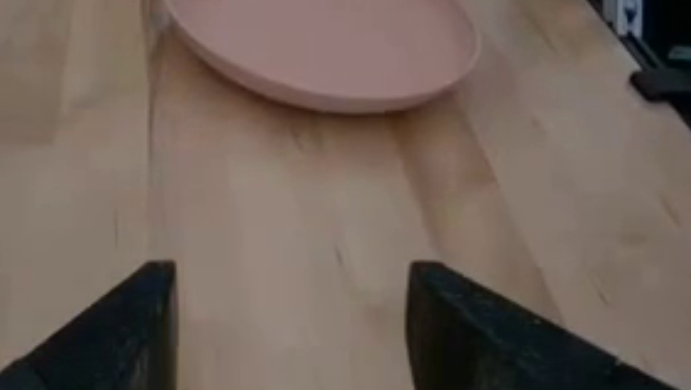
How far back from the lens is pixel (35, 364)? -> Roughly 7.1cm.
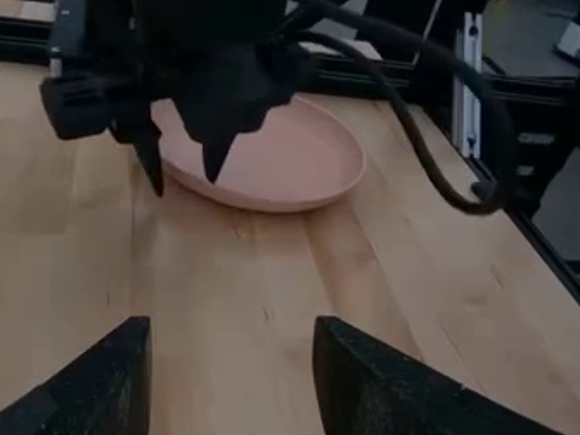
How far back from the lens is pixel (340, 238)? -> Roughly 44.7cm.
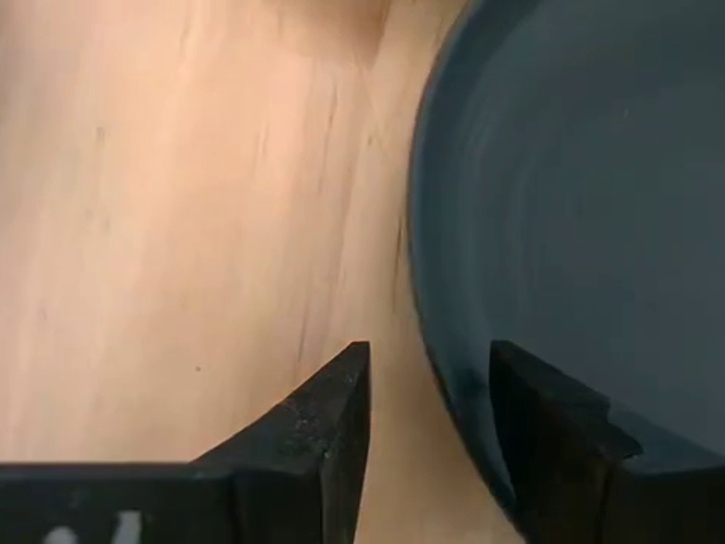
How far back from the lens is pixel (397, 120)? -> Roughly 13.4cm.
